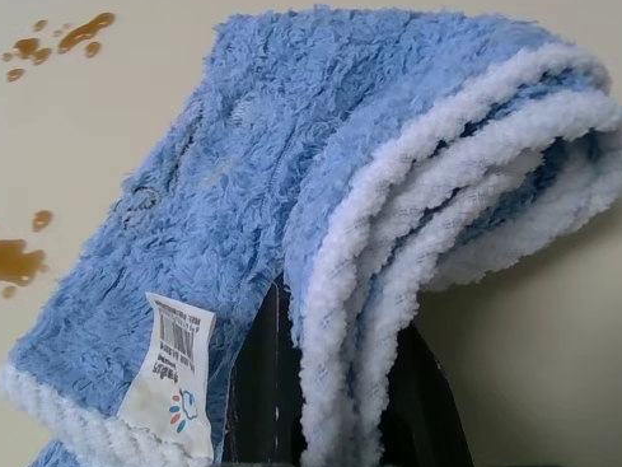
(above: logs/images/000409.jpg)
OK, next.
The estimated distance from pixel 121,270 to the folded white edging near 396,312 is 81 mm.
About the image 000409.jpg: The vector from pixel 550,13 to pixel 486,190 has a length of 106 mm.
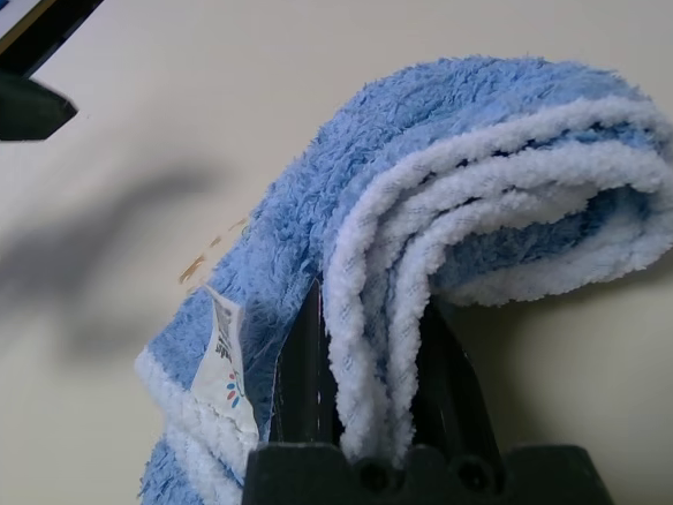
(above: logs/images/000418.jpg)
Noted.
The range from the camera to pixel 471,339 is 121 mm.
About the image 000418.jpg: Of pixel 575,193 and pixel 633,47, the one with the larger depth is pixel 633,47.
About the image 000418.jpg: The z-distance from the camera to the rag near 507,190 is 100 mm.
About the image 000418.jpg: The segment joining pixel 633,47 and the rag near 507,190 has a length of 80 mm.
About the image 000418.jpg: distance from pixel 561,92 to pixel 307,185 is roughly 63 mm
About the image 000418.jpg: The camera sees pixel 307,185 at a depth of 122 mm.
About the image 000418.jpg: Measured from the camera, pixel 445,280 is 109 mm away.
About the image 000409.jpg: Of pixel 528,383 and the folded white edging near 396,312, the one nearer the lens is the folded white edging near 396,312.
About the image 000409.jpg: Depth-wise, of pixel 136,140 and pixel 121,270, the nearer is pixel 121,270.
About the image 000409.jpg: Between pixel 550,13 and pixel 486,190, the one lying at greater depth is pixel 550,13.
